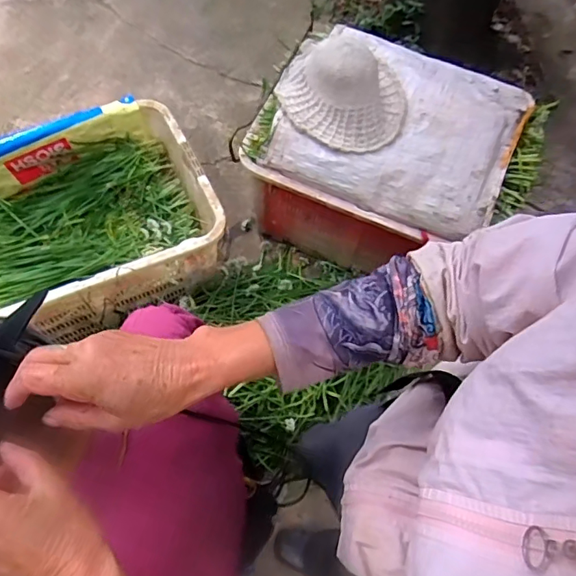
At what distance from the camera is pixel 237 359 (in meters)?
0.349

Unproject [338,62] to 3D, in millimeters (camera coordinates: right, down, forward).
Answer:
(109, -491, 1097)

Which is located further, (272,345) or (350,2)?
(350,2)

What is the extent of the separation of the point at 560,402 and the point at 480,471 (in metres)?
0.065

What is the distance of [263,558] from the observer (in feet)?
3.759

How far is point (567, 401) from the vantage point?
0.239 meters

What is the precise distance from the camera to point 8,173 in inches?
50.23

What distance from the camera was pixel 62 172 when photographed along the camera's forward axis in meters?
1.354

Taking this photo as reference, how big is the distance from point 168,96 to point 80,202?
75.3 centimetres

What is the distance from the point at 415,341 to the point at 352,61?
0.896 m

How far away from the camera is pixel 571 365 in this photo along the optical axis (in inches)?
9.25

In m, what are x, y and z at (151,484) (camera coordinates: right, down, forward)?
(-0.320, 0.461, 1.133)

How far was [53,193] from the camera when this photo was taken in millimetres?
1348

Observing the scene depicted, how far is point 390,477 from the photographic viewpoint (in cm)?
42.3

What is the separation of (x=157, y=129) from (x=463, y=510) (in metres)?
1.311

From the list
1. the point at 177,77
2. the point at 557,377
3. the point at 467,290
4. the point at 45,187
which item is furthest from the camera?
the point at 177,77

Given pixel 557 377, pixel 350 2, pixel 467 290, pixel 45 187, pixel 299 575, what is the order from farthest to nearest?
pixel 350 2
pixel 45 187
pixel 299 575
pixel 467 290
pixel 557 377

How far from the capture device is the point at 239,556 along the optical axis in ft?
3.724

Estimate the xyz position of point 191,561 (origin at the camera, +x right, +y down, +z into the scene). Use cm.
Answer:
(-22.1, 62.5, 110.4)

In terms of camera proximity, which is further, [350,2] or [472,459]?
[350,2]

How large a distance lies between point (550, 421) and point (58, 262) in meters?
1.218

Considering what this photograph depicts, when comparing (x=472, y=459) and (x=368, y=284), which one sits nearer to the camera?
(x=472, y=459)

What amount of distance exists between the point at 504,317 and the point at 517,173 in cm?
99.1
